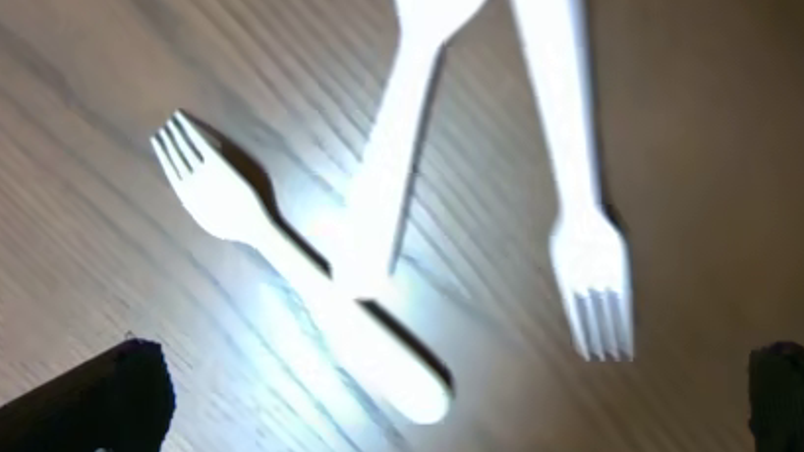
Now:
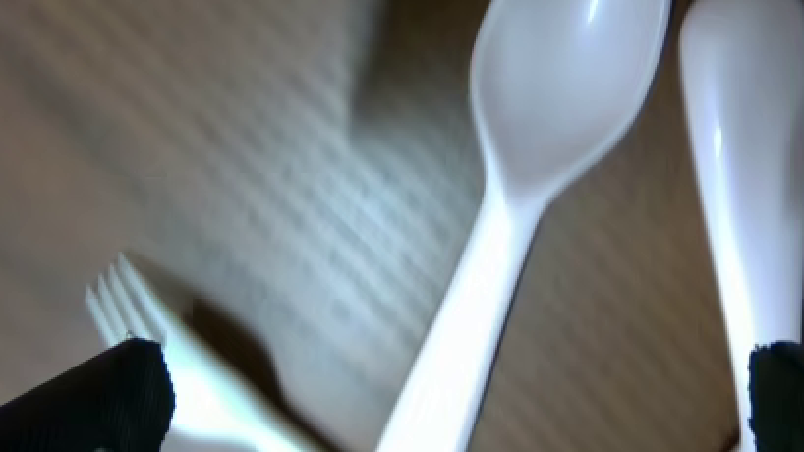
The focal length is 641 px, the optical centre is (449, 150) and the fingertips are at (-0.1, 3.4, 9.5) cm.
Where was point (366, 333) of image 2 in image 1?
[334, 158]
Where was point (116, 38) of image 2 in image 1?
out of view
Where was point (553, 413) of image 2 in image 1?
[452, 208]
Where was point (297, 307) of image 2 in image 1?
[290, 144]
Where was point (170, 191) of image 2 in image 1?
[213, 64]
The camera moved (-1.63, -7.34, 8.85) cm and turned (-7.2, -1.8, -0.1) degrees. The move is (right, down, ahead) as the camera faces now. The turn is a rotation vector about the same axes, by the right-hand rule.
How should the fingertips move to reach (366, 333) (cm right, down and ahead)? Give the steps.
Match in image 1: (334, 158)
Lens distortion: small
Without the rotation = (334, 158) rotated by (7.2, 1.8, 0.1) degrees = (354, 77)
Shift in y = 77 − 333 = -256 px
Pixels from centre = 77 − 150 = -73 px
Depth = (focal length × move down − pixels from centre × move ahead) ÷ shift = (641 × (-7.34) − (-73) × 8.85) ÷ (-256) = (-4704.94 − (-646.05)) ÷ (-256) = -4058.89 ÷ (-256) = 15.9 cm
Right of the camera = (x − centre x) × depth ÷ focal length = (366 − 449) × 15.9 ÷ 641 = -2.1 cm
Down from the camera = (y − centre y) × depth ÷ focal length = (333 − 150) × 15.9 ÷ 641 = 4.5 cm
From the fingertips = (right, down, depth) − fingertips = (-2.1, 4.5, 15.9) − (-0.1, 3.4, 9.5) = (-2.0, 1.1, 6.4) cm
Between the fingers? no
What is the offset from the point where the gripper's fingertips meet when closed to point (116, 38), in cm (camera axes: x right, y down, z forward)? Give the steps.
Match in image 1: out of view, so can't triangulate
Depth by eye ≈ 13.8 cm
Right of the camera = (x − centre x) × depth ÷ focal length = (116 − 449) × 13.8 ÷ 641 = -7.2 cm
Down from the camera = (y − centre y) × depth ÷ focal length = (38 − 150) × 13.8 ÷ 641 = -2.4 cm
From the fingertips = (right, down, depth) − fingertips = (-7.2, -2.4, 13.8) − (-0.1, 3.4, 9.5) = (-7.1, -5.8, 4.3) cm
Between the fingers? no
